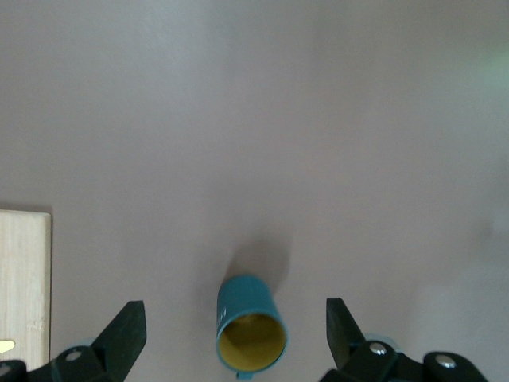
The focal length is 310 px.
Question: My camera shows the cup near (242,306); should I move up or down in this frame to point straight at it? Use a full sentence.
Answer: To point straight at the cup near (242,306), the robot's hand shifts in its camera picture down.

Question: camera to the cup near (242,306) distance pls
Tell me briefly.
Answer: The camera depth at the cup near (242,306) is 34.0 centimeters.

